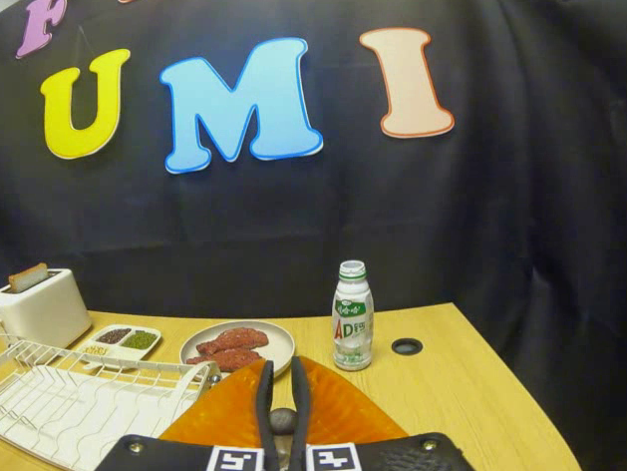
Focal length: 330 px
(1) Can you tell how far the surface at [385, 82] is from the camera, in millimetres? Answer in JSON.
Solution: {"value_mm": 595}
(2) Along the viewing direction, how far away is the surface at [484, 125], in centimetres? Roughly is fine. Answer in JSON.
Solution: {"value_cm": 61}
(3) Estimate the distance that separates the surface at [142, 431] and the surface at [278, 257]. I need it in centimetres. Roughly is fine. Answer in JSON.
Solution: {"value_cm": 46}
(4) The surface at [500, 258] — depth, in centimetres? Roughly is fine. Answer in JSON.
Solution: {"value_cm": 67}
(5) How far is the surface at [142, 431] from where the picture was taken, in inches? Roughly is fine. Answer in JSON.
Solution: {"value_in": 12}
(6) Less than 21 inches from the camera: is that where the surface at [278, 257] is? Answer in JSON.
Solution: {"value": false}
